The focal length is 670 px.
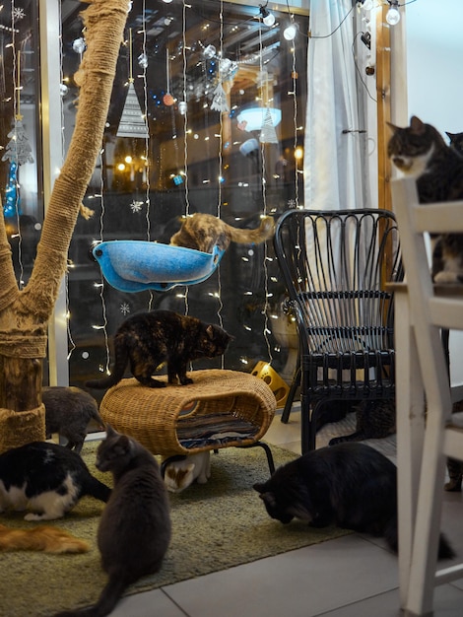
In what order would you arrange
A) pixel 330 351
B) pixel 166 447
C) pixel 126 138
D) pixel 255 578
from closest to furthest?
pixel 255 578, pixel 166 447, pixel 330 351, pixel 126 138

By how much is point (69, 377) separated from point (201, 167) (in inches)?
53.8

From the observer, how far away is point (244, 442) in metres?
2.54

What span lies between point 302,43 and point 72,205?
214 cm

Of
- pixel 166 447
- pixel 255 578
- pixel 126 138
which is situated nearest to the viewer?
pixel 255 578

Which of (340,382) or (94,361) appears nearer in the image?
(340,382)

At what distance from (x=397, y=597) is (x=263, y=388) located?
104cm

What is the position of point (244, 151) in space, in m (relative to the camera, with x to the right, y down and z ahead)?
(0.08, -0.92, 3.89)

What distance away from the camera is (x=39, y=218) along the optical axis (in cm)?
335

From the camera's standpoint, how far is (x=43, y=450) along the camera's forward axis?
7.44 feet

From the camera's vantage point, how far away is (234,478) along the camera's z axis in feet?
9.01

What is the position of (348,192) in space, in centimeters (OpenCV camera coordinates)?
(68, -67, 388)

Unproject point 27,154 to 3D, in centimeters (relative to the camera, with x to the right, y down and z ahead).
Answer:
(-100, -76, 327)

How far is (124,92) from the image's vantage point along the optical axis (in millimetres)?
3502

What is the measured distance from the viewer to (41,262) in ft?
8.48

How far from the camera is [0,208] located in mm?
2559

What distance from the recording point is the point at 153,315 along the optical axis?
2697 millimetres

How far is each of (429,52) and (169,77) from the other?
5.06 ft

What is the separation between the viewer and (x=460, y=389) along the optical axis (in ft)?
13.0

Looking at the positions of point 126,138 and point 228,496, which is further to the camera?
point 126,138

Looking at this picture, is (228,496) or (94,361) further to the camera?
(94,361)

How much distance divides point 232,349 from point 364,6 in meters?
2.08

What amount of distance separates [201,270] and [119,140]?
1.09 m
